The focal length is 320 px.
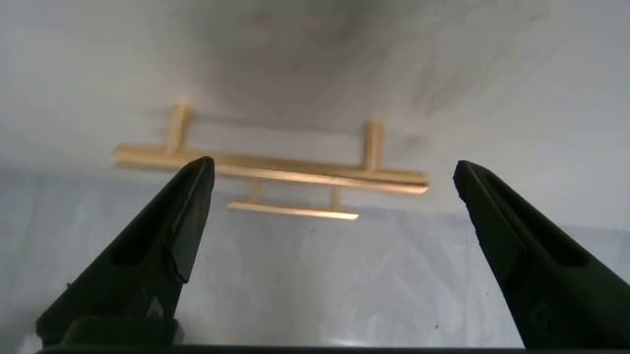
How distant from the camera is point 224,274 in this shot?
56.3 cm

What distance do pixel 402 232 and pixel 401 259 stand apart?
48mm

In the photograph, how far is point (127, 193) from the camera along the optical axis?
1.912 feet

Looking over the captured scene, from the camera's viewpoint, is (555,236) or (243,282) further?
(243,282)

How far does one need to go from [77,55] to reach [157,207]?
11.2 centimetres

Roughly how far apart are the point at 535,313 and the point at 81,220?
0.684 m

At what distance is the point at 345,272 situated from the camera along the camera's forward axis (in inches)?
22.53

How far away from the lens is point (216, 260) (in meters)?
0.568

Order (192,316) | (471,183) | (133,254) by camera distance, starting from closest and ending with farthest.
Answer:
(133,254) < (471,183) < (192,316)

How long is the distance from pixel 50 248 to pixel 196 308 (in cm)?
28.2

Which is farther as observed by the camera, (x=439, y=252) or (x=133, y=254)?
(x=439, y=252)

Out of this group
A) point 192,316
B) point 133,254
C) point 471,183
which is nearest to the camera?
point 133,254

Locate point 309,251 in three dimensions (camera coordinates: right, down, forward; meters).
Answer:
(-0.007, 0.135, 0.578)

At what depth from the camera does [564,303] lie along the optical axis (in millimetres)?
75

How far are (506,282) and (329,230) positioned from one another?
49.5cm

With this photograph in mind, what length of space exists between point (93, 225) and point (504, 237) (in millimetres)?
659

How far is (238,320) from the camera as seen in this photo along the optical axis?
549mm

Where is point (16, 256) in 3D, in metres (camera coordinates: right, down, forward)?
(-0.523, 0.141, 0.562)

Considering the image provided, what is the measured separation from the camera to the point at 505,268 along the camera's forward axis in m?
0.098

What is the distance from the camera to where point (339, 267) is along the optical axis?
0.574 meters

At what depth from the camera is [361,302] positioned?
56.2cm

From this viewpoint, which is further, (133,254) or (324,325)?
(324,325)

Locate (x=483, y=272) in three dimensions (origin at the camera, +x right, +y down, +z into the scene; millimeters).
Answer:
(309, 175, 580)
